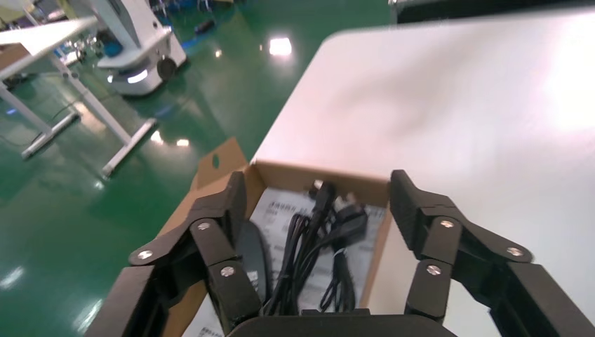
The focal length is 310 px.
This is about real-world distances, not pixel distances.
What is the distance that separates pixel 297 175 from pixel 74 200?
1.727 metres

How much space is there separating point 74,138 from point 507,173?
2.402 metres

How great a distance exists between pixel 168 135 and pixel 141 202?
0.484m

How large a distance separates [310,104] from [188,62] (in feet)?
7.254

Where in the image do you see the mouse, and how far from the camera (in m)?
[252,255], 0.336 m

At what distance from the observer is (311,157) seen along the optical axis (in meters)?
0.425

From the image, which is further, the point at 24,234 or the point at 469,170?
the point at 24,234

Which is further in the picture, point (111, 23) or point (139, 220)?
point (111, 23)

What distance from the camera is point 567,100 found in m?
0.386

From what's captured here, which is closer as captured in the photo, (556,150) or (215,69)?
(556,150)

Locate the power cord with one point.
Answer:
(312, 239)

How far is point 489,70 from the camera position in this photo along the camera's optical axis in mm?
457

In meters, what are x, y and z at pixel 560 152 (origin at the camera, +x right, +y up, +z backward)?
(0.294, 0.022, -0.339)

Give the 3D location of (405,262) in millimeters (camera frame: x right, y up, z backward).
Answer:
(106, -89, -300)

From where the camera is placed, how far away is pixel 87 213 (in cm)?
152.7

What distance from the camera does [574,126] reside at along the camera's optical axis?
0.357 meters

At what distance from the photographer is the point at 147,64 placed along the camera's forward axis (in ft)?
7.064

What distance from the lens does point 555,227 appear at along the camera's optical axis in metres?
0.287

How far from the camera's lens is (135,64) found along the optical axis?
2085 mm
